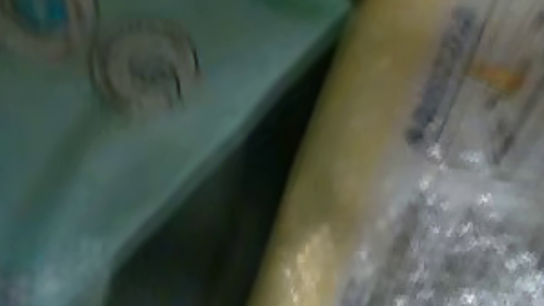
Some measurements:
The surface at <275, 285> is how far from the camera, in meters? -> ~0.102 meters
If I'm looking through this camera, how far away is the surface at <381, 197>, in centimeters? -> ~9.3 centimeters
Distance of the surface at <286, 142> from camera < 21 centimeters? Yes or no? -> yes
